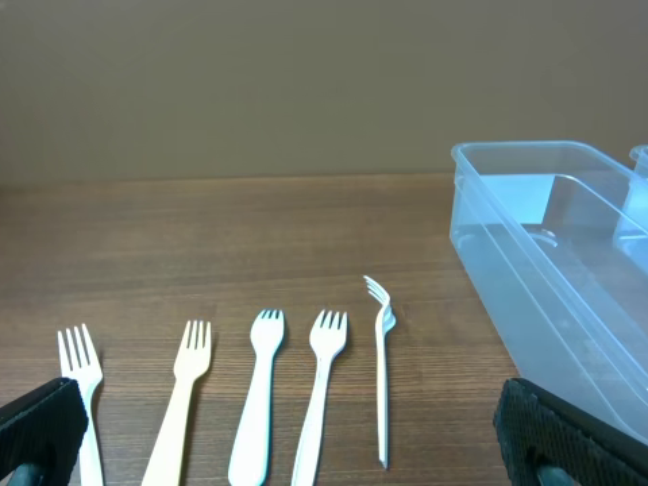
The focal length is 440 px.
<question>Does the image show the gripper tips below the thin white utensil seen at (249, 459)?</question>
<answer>no</answer>
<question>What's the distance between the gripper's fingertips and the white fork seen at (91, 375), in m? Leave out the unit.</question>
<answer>0.276</answer>
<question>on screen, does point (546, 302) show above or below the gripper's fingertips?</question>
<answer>above</answer>
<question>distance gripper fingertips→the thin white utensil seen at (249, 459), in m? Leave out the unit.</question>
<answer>0.191</answer>
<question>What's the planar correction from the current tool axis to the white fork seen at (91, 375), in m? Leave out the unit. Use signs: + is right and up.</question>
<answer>-0.148, -0.156</answer>
